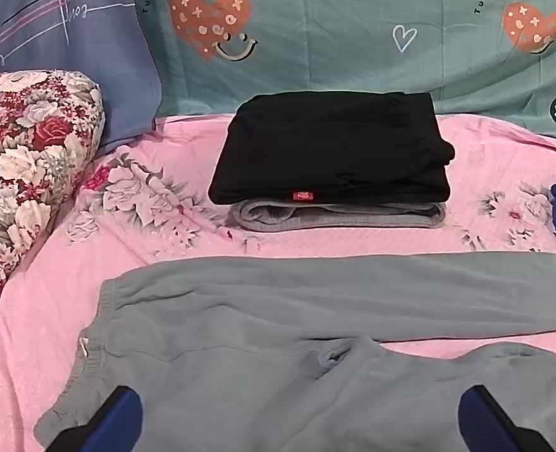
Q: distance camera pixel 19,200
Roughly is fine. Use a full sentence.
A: The distance from the camera to pixel 19,200 is 0.44 meters.
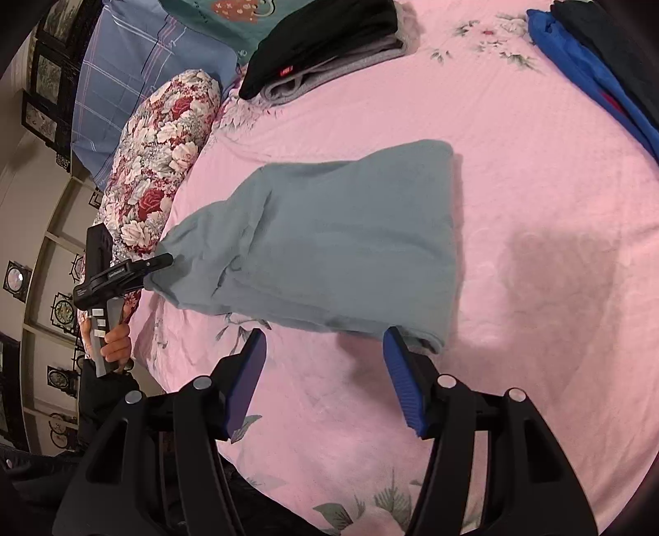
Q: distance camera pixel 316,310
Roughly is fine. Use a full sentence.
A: The distance from the camera to pixel 316,310 is 0.17 meters.
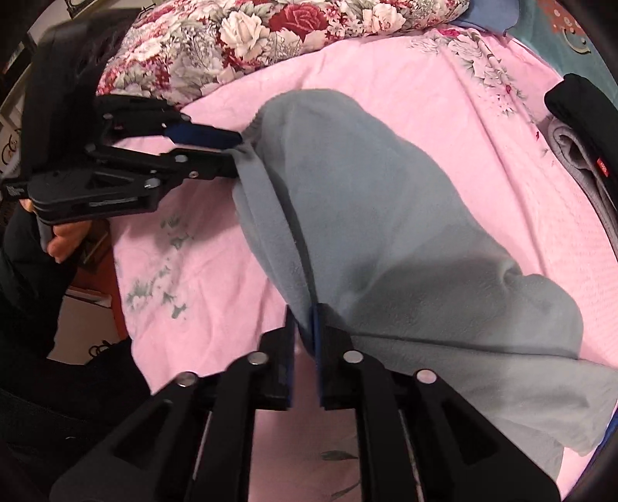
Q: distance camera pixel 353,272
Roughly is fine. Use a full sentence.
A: The distance from the camera to pixel 353,272 is 0.13 meters.
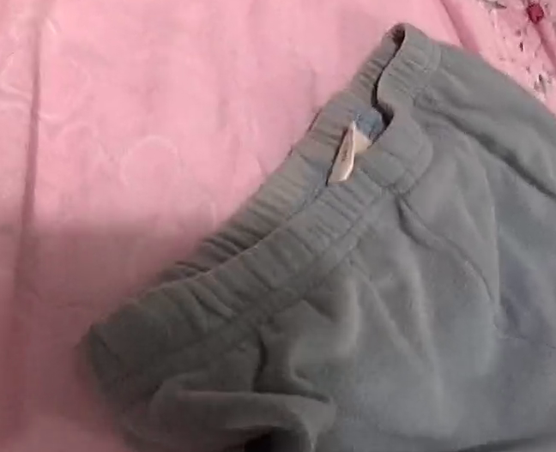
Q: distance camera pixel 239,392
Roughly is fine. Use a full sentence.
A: The distance from the camera to pixel 239,392 is 0.13 meters.
